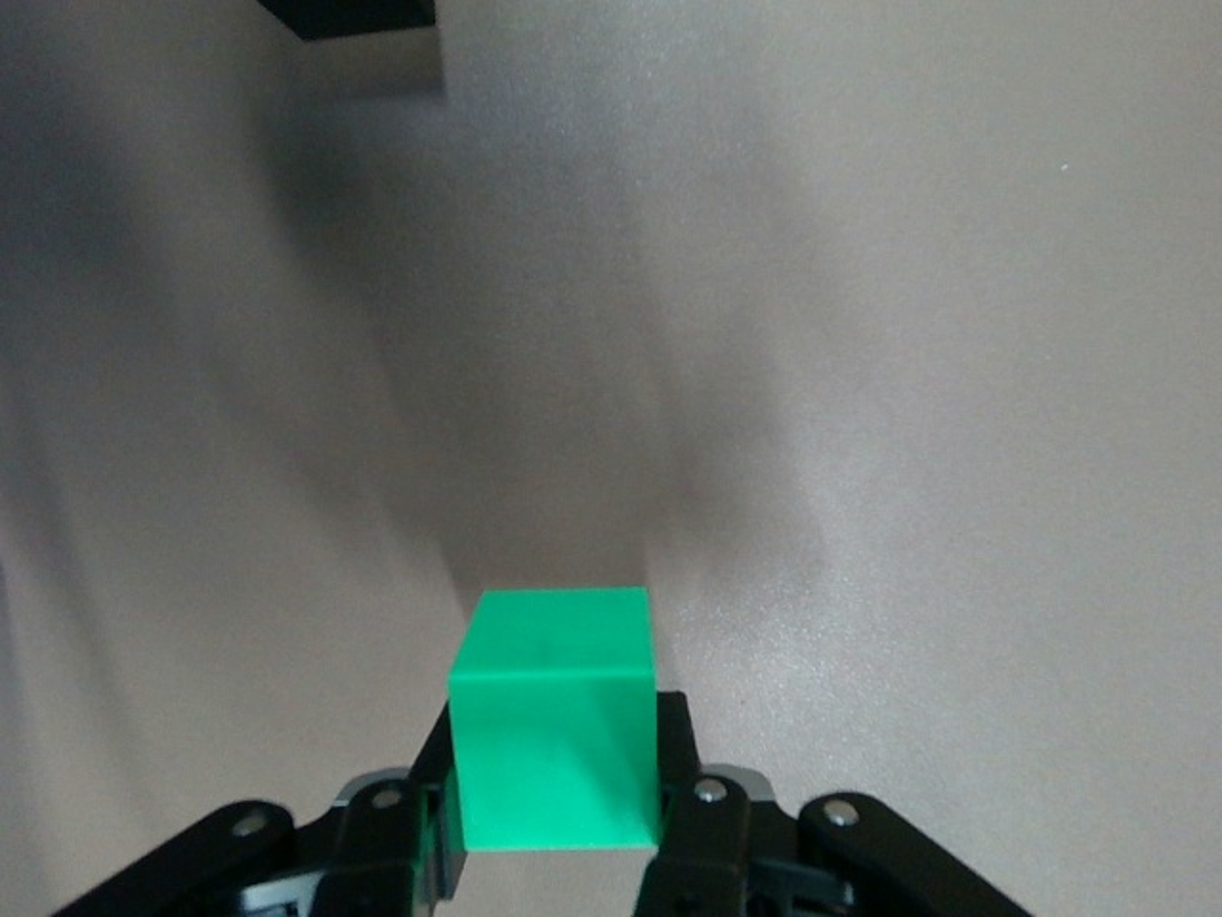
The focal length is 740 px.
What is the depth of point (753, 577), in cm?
19.0
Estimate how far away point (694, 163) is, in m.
0.18
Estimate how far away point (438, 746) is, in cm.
13.5
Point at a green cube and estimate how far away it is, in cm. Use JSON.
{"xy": [556, 738], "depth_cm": 12.4}
